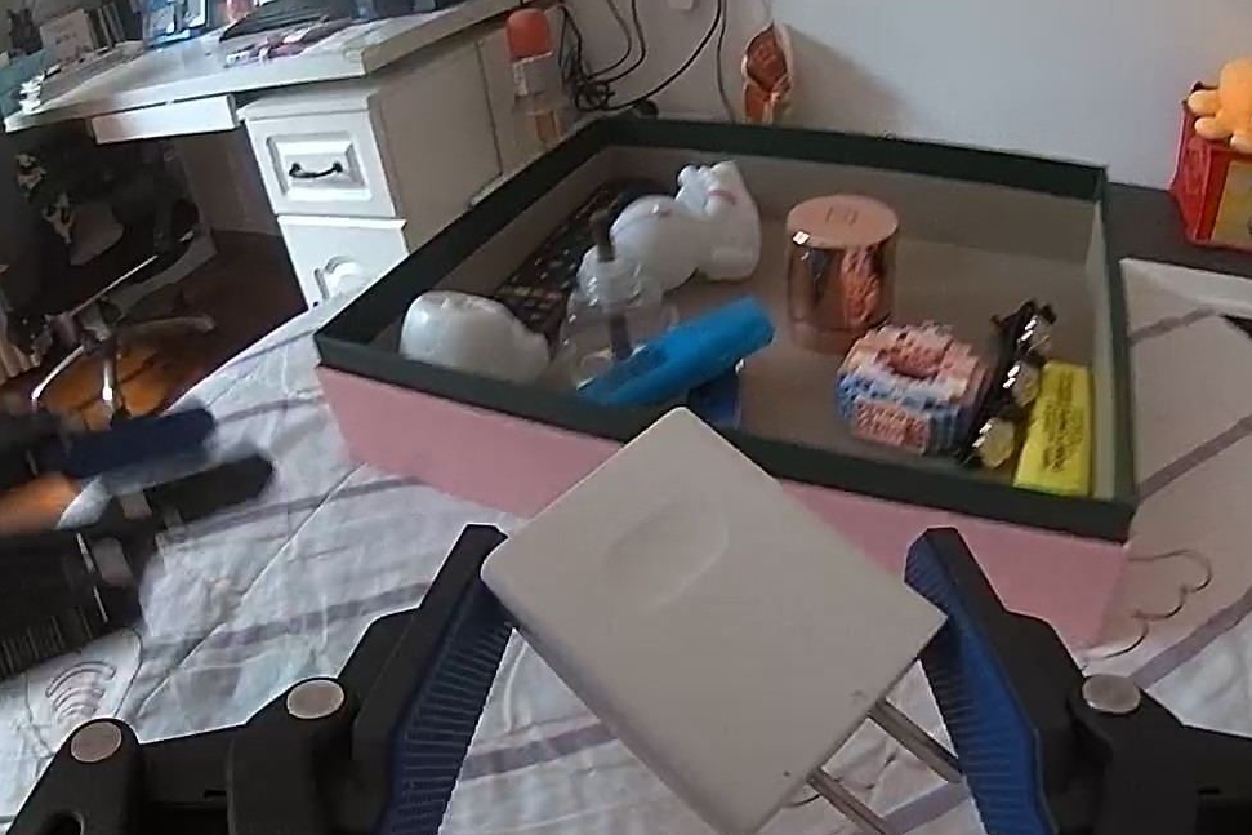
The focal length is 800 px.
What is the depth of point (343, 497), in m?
0.281
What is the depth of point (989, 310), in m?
0.348
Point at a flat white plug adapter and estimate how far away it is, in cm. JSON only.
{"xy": [716, 622], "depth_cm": 9.4}
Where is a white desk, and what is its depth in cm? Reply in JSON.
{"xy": [361, 80], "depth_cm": 99.6}
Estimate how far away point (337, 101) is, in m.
0.989
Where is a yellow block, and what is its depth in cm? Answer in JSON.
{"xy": [1057, 429], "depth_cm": 26.0}
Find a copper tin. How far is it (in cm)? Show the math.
Position in the image: (845, 274)
Endpoints: (788, 274), (894, 274)
Size in the image = 894 − 788 = 106 px
Real size ≈ 4.3 cm
Distance from the camera = focal length × real size ÷ size in the image = 800 × 4.3 ÷ 106 = 32.5 cm
